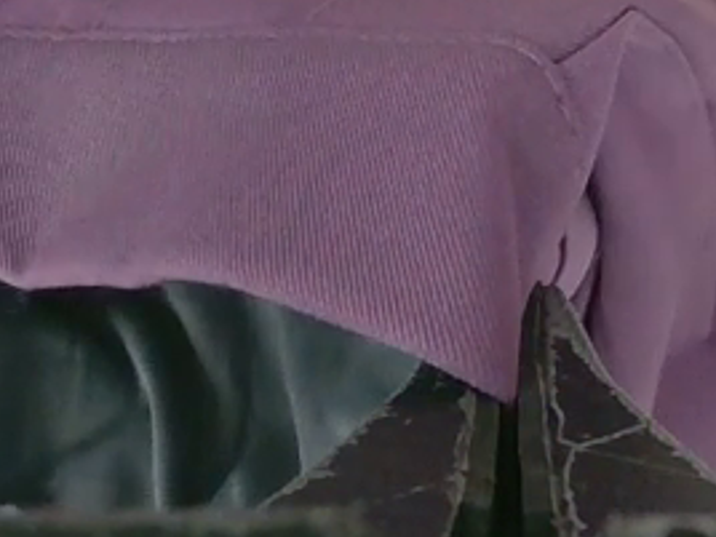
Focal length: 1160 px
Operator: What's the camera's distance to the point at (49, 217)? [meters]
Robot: about 0.153 m
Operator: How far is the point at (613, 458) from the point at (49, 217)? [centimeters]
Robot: about 8.9 cm
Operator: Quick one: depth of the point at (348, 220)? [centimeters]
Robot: about 12.7 cm
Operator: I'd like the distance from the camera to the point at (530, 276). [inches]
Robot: about 5.2 in
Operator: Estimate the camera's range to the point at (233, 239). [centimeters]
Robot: about 13.3 cm
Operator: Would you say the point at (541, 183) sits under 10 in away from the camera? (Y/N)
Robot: Y
